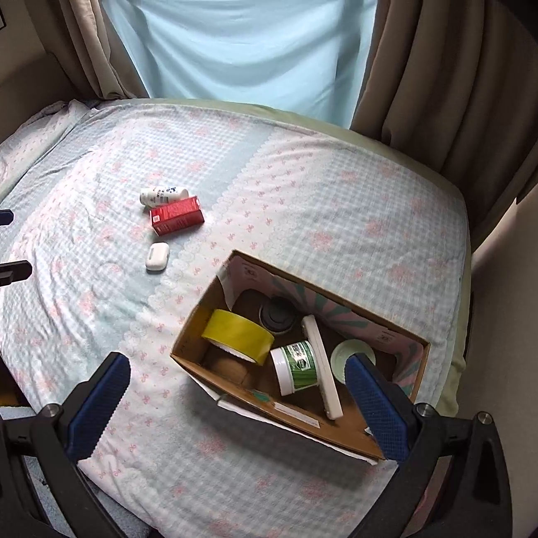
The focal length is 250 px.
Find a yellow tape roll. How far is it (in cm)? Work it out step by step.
Location: (238, 336)
Endpoints: (208, 321), (269, 351)
Size in pixels = sqrt((269 - 208)^2 + (351 - 321)^2) = 68 px
Physical size ≈ 9.2 cm
Depth = focal length * physical size / size in pixels = 250 * 9.2 / 68 = 33.8 cm
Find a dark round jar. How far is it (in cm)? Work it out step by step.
Location: (277, 317)
Endpoints: (264, 301), (291, 328)
Size in pixels = sqrt((291 - 264)^2 + (328 - 301)^2) = 38 px
Physical size ≈ 5.7 cm
Depth = focal length * physical size / size in pixels = 250 * 5.7 / 38 = 37.5 cm
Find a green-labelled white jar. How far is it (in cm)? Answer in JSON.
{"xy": [296, 366], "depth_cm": 31.4}
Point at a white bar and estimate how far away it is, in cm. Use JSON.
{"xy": [323, 364], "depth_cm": 31.9}
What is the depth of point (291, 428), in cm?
25.9
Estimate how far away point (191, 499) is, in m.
0.29
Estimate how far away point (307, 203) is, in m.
0.50
